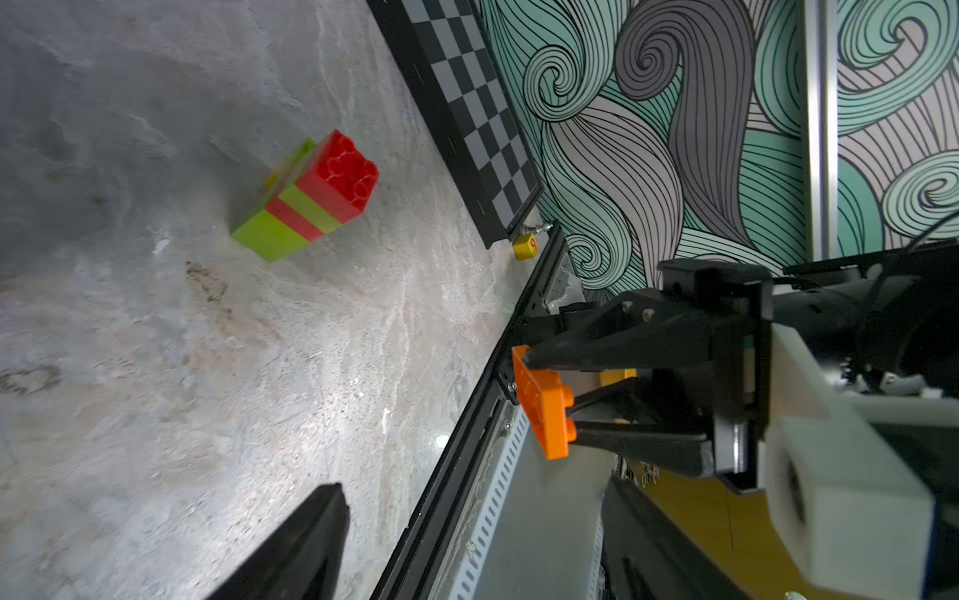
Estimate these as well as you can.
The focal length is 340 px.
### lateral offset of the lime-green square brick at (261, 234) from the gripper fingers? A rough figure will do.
14 cm to the left

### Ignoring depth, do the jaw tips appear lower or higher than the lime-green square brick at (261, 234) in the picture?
lower

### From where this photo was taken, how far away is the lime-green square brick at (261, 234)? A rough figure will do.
22 cm

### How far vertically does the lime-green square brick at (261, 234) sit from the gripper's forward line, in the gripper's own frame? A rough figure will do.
3 cm up

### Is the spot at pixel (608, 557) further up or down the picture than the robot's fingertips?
down

